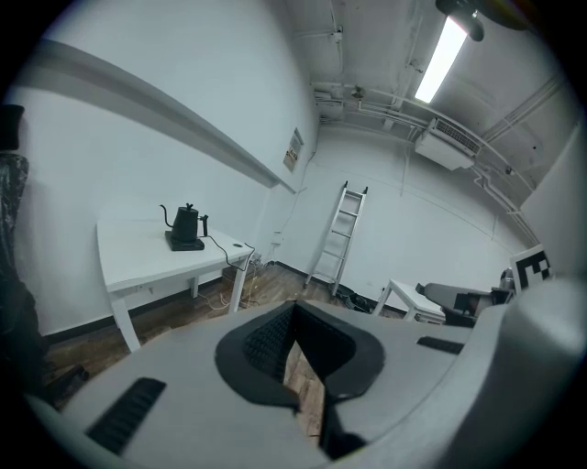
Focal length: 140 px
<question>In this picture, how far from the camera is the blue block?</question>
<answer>I can't answer that: there isn't a blue block in the photo.</answer>
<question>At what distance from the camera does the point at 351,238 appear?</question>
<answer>The estimated depth of the point at 351,238 from the camera is 2.11 meters.</answer>
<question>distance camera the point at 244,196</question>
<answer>The camera is separated from the point at 244,196 by 1.51 meters.</answer>
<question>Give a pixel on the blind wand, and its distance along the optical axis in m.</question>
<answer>The camera can't see the blind wand from here.</answer>
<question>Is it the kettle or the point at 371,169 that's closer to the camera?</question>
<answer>When the kettle and the point at 371,169 are compared by distance to the camera, the closer is the kettle.</answer>
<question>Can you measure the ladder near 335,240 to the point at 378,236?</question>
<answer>The distance of the ladder near 335,240 from the point at 378,236 is about 0.76 meters.</answer>
